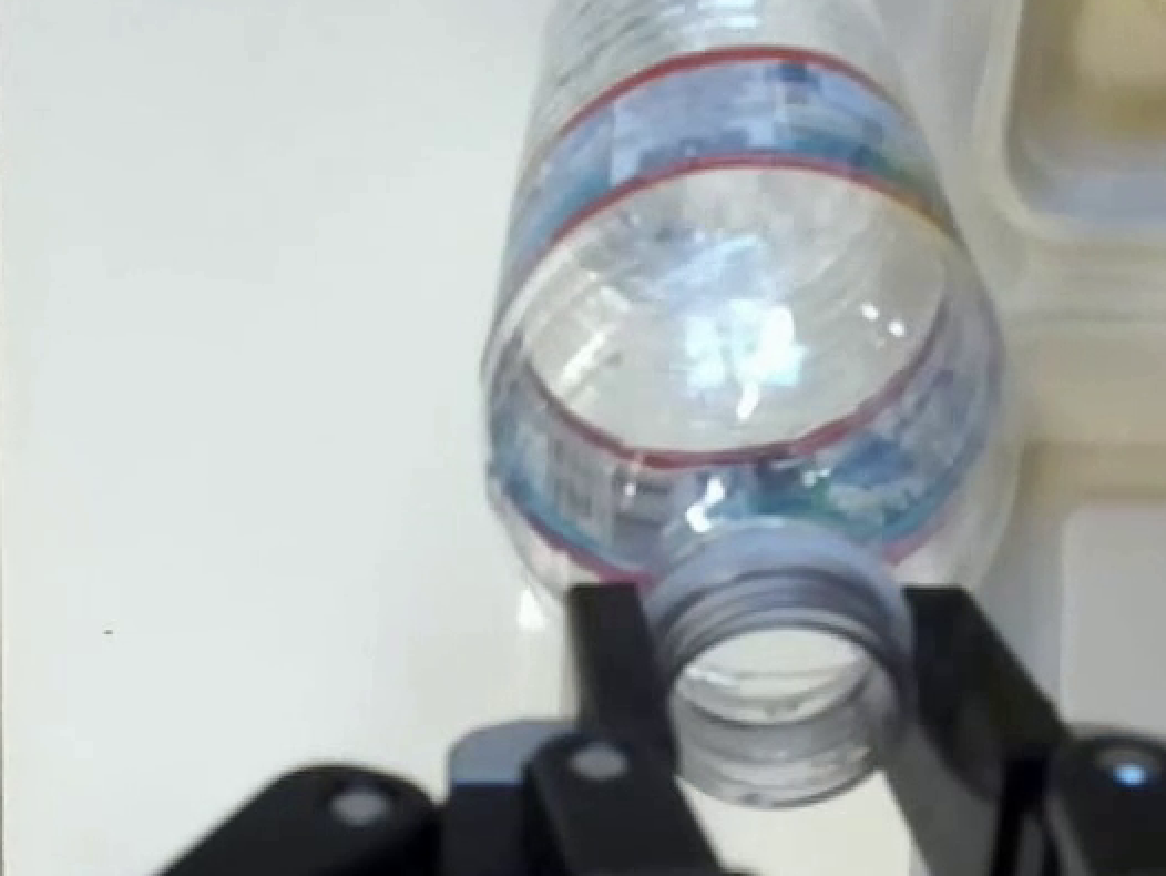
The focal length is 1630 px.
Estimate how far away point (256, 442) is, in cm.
37.0
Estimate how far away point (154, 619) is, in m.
0.398
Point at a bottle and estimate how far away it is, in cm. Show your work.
Position in the image: (748, 371)
Endpoints: (489, 450), (970, 262)
Size in the image = sqrt((970 - 489)**2 + (450 - 262)**2) = 516 px
Physical size ~ 5.8 cm
Depth = focal length * physical size / size in the image = 1630 * 5.8 / 516 = 18.3 cm
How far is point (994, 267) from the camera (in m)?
0.324
